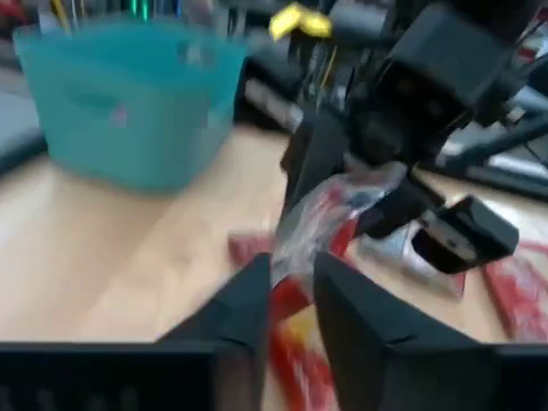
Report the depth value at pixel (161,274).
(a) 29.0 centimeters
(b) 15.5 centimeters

a

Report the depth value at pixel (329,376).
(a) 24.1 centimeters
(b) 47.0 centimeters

a

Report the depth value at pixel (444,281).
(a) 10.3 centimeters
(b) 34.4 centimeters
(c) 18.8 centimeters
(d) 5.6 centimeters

b

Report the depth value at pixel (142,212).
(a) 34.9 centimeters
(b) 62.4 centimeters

a

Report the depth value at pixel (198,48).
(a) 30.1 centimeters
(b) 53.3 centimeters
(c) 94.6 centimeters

b

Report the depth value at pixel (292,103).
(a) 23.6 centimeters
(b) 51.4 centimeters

a

